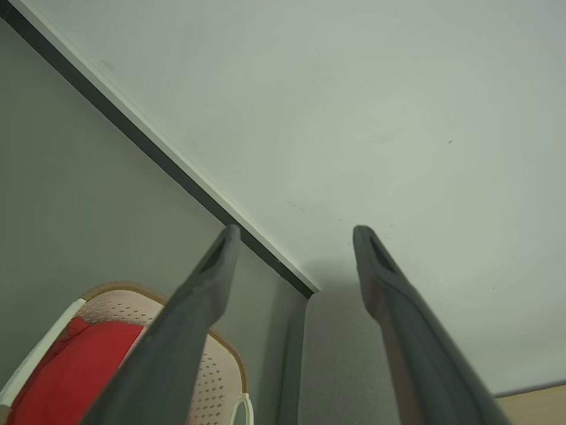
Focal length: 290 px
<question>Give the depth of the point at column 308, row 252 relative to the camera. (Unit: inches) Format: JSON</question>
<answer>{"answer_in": 31.8}</answer>
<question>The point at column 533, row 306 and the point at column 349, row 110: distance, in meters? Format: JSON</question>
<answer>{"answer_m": 0.900}</answer>
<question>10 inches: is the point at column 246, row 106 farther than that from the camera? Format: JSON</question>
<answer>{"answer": true}</answer>
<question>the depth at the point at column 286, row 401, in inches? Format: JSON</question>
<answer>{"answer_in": 23.9}</answer>
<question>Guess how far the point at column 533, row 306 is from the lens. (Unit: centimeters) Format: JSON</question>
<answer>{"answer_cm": 85.7}</answer>
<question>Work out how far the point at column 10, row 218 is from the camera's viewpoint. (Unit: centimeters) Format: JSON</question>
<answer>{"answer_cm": 43.4}</answer>
